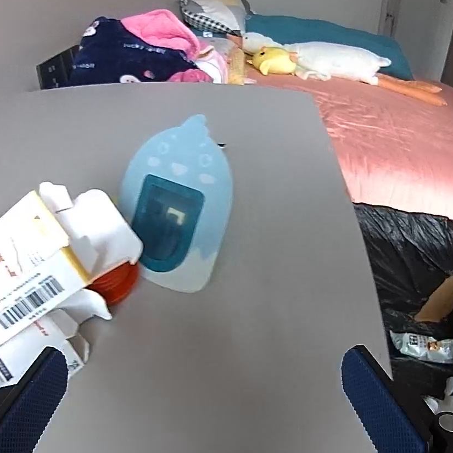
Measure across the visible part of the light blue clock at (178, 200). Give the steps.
True span: about 9.7 cm
Edges: (156, 135), (207, 281)
Apparent span = sqrt((207 - 156)^2 + (281 - 135)^2) = 155 px
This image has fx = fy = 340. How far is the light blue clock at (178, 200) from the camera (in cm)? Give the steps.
Distance = focal length * true span / apparent span = 340 * 9.7 / 155 = 21.3 cm
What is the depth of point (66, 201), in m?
0.169
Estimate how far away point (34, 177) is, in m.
0.302
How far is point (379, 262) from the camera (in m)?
0.450
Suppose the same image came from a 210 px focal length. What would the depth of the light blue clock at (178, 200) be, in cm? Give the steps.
Distance = focal length * true span / apparent span = 210 * 9.7 / 155 = 13.1 cm
